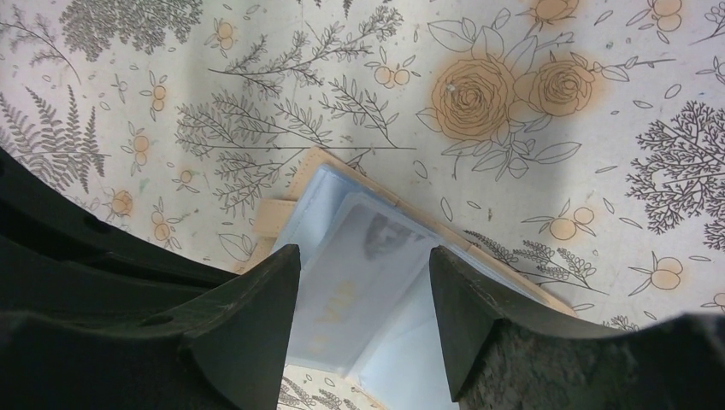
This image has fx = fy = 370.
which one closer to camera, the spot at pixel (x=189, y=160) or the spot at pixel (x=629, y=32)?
Out of the spot at pixel (x=189, y=160) and the spot at pixel (x=629, y=32), closest to the camera is the spot at pixel (x=629, y=32).

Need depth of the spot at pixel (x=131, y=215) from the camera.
The camera sees the spot at pixel (x=131, y=215) at a depth of 253 mm.

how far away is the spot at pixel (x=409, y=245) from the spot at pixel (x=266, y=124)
The estimated distance from the spot at pixel (x=409, y=245) to the spot at pixel (x=266, y=124) is 111 mm.

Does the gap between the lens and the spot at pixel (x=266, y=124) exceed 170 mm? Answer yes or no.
Yes.

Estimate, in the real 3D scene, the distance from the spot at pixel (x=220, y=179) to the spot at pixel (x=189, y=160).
The vector from the spot at pixel (x=220, y=179) to the spot at pixel (x=189, y=160) has a length of 27 mm.

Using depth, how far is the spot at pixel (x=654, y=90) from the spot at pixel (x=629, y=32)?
Taking depth into account, the spot at pixel (x=654, y=90) and the spot at pixel (x=629, y=32) are 29 mm apart.

